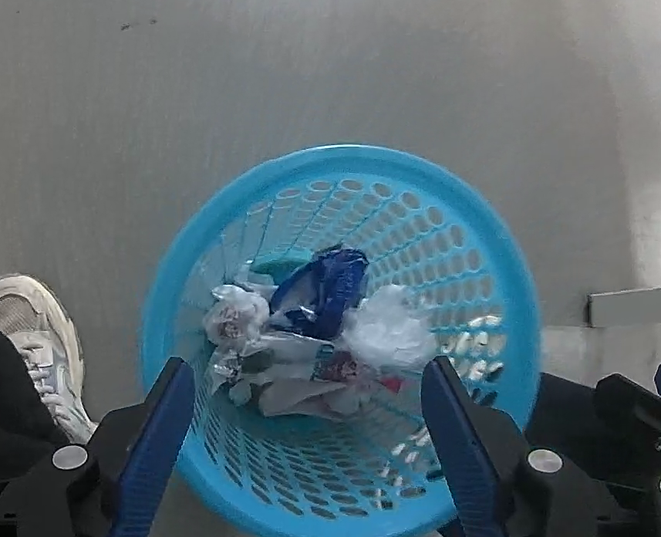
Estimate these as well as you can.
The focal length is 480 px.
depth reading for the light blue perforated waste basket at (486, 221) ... 33.1 centimetres
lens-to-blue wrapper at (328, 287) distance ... 44.7 centimetres
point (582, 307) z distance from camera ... 66.1 centimetres
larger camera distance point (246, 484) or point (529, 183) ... Point (529, 183)
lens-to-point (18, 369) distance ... 29.7 centimetres
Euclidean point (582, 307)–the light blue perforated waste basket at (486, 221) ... 44.1 centimetres
